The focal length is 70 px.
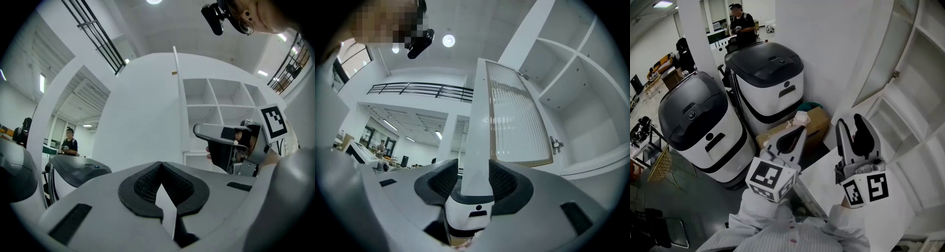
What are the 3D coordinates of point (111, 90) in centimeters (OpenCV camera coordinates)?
(-103.1, -75.8, 134.0)

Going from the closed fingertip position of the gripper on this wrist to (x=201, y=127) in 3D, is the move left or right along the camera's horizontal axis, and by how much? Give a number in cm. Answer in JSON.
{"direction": "right", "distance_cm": 7.4}

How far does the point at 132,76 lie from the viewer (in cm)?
130.7

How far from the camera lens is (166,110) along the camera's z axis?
0.820 metres

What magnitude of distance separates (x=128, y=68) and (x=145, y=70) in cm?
70.8

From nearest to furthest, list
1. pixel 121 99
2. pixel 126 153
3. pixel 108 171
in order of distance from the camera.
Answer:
pixel 108 171
pixel 126 153
pixel 121 99

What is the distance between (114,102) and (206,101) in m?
1.343

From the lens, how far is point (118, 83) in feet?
4.495

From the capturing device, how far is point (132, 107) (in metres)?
0.974

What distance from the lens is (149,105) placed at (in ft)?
2.962

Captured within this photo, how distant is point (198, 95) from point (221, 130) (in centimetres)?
84.3

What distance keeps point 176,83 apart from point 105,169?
4.186 feet

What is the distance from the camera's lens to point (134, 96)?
3.416 ft

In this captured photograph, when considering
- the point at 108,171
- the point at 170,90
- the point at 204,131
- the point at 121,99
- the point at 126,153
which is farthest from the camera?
the point at 121,99

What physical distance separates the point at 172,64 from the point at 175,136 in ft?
4.342

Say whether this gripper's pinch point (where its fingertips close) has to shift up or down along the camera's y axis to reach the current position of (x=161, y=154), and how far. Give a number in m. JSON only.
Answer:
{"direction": "down", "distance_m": 0.219}

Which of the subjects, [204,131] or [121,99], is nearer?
[204,131]

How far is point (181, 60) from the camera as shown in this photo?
3.824 ft

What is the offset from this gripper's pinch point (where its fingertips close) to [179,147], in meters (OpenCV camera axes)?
(0.175, 0.149, 0.541)

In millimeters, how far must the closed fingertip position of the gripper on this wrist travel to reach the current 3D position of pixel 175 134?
613

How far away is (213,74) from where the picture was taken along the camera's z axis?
2.843 ft

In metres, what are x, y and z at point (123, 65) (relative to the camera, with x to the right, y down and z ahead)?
(-1.106, -1.824, 1.761)

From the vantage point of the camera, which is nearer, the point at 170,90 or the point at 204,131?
the point at 204,131

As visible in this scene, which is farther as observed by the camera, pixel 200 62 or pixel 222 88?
pixel 200 62

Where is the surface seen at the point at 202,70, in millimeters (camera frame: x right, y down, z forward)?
(698, -892, 939)

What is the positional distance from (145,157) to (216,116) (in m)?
0.711

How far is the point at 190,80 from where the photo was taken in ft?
2.035
